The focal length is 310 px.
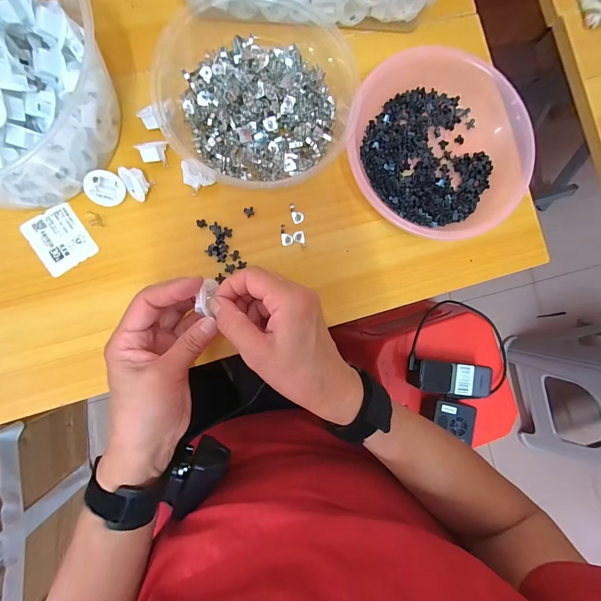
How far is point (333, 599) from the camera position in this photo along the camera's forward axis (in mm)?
188

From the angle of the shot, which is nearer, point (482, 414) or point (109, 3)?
point (109, 3)

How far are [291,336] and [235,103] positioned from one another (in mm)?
245

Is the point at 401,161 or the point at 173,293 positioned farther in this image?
the point at 401,161

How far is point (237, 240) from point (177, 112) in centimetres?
13.8

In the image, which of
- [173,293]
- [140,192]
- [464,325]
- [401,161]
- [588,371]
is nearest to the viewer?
[173,293]

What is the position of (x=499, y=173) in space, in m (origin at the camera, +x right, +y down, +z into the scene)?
(0.216, -0.139, 0.342)

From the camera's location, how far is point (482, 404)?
0.600 metres

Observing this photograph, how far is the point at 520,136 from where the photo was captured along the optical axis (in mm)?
330

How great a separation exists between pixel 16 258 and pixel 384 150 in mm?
375

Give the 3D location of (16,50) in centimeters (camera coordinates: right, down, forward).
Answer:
(-22.7, -20.0, 25.1)

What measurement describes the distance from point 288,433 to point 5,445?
0.534m

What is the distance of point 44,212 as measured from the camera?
0.301 meters

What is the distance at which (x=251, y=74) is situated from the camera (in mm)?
313

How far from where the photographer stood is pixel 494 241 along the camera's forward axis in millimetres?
349

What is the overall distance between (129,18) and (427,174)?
0.347 metres

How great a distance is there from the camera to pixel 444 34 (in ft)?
1.165

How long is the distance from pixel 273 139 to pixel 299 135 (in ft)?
0.089

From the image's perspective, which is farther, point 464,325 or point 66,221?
point 464,325

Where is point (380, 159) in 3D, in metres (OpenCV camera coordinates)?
(0.084, -0.147, 0.329)

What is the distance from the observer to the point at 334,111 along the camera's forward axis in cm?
32.5

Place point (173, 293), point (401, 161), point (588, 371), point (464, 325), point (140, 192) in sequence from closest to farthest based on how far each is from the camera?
point (173, 293) < point (140, 192) < point (401, 161) < point (464, 325) < point (588, 371)

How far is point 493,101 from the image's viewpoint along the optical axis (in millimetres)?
338
